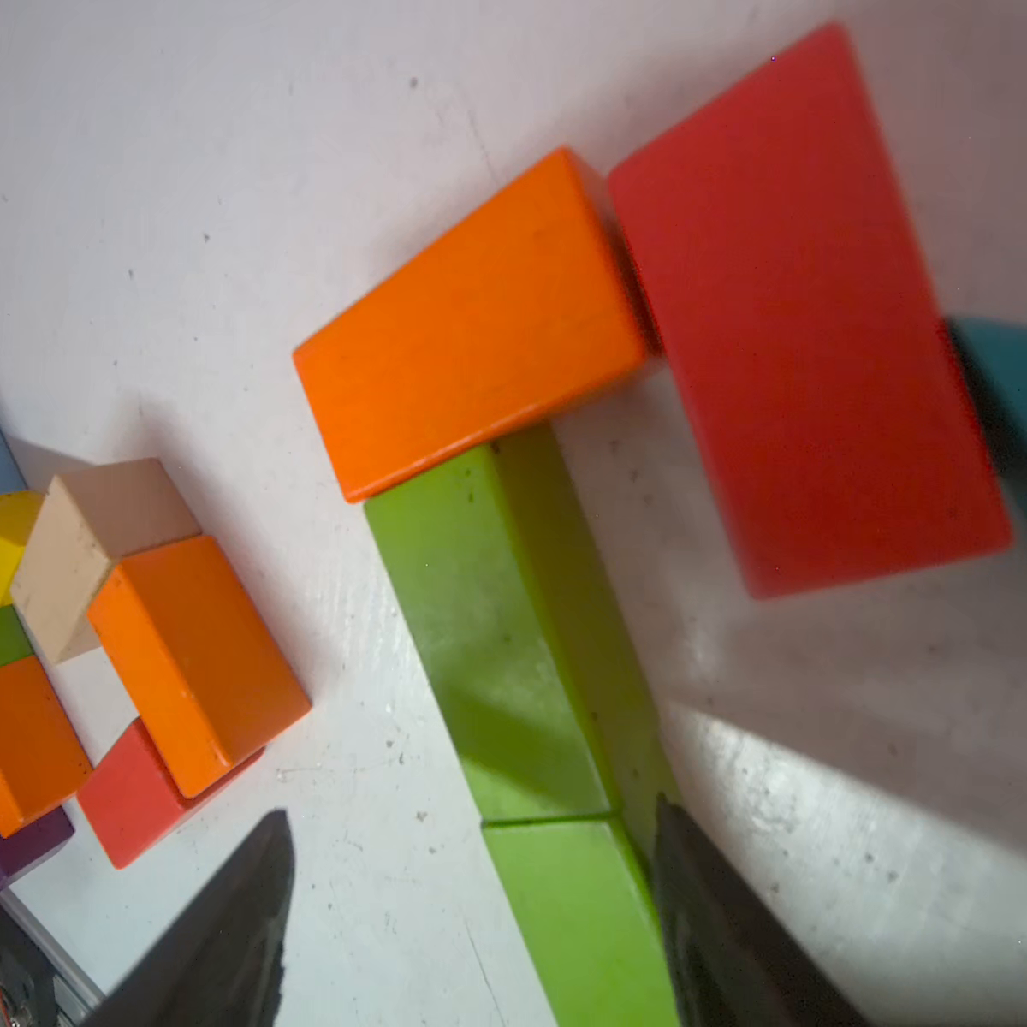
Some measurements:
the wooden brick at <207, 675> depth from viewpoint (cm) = 16.0
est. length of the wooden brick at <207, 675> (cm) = 6.1
